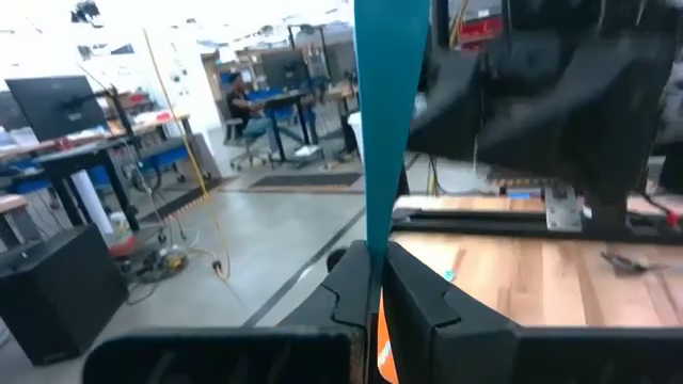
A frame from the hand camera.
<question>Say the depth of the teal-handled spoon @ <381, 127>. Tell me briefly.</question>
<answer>Roughly 0.3 feet from the viewpoint.</answer>
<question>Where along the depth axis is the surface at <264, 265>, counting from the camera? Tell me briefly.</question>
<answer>Estimated at 8.0 feet.</answer>
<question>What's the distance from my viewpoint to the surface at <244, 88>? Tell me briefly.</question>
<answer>15.6 feet or so.</answer>
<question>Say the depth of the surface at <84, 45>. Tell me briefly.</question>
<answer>14.4 feet.</answer>
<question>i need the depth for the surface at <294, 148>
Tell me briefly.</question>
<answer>Looks like 16.4 feet.</answer>
